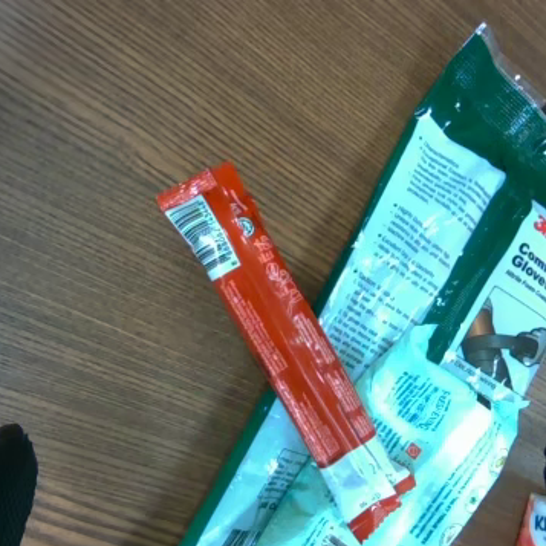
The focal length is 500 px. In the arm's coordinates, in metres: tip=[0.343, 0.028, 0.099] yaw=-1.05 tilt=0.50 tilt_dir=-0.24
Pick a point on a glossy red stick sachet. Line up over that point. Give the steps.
Glossy red stick sachet: pixel (277, 344)
Spot straight below the gripper: (191, 332)
Gap right in the image ≈ 0.029 m
Gap up in the image ≈ -0.002 m
Image right, in the arm's axes = (cos(yaw), sin(yaw)) = (cos(-1.05), sin(-1.05)) = (0.498, -0.867)
Image up, in the arm's axes = (-sin(yaw), cos(yaw)) = (0.867, 0.498)
Move = gap right × image right + gap up × image up = 0.029 × (0.498, -0.867) + (-0.002) × (0.867, 0.498) = (0.013, -0.026) m
Target = tip + move = (0.343, 0.028) + (0.013, -0.026) = (0.356, 0.002) m
Distance to move = √(0.013² + (-0.026)²) = 0.029 m
Lined up to begin with (within 0.02 m)? 0.029 ≥ 0.02, so no
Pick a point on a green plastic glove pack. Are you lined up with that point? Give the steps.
Green plastic glove pack: pixel (476, 291)
Spot straight below the gripper: (191, 332)
Gap right in the image ≈ 0.130 m
Gap up in the image ≈ 0.014 m
Image right, in the arm's axes = (cos(yaw), sin(yaw)) = (cos(-1.05), sin(-1.05)) = (0.498, -0.867)
Image up, in the arm's axes = (-sin(yaw), cos(yaw)) = (0.867, 0.498)
Move = gap right × image right + gap up × image up = 0.130 × (0.498, -0.867) + 0.014 × (0.867, 0.498) = (0.077, -0.106) m
Target = tip + move = (0.343, 0.028) + (0.077, -0.106) = (0.420, -0.078) m
Distance to move = √(0.077² + (-0.106)²) = 0.131 m
Lined up (within 0.02 m)? 0.131 ≥ 0.02, so no
